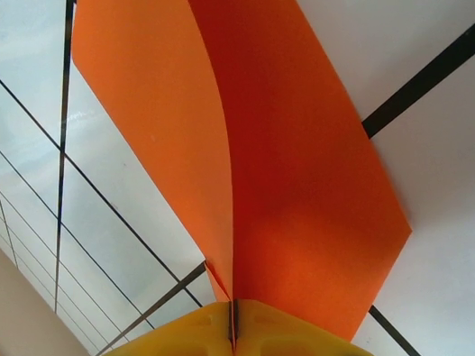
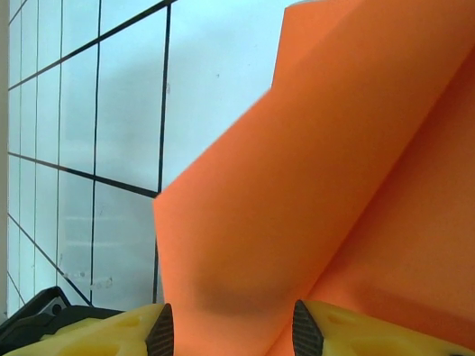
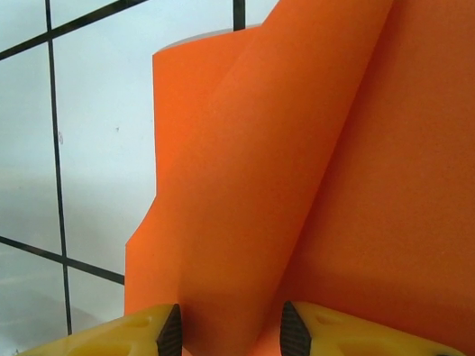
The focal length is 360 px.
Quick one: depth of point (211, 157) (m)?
The camera is 0.084 m from point (211, 157).
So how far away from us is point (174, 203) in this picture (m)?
Roughly 0.093 m from the viewpoint.
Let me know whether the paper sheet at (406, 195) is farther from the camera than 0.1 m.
no
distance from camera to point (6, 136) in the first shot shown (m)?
The camera is 0.249 m from point (6, 136) in the first shot shown.
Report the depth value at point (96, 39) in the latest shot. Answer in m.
About 0.133 m.
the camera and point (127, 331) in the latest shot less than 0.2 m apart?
yes
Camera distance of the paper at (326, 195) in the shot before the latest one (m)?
I'd say 0.093 m.
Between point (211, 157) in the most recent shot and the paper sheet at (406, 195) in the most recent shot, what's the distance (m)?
Close to 0.043 m.
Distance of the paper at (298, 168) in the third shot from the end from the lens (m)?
Estimated at 0.096 m.
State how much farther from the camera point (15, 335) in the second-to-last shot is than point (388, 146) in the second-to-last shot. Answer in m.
0.053 m more distance.
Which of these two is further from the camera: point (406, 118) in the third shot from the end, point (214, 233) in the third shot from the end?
The more distant is point (214, 233) in the third shot from the end.
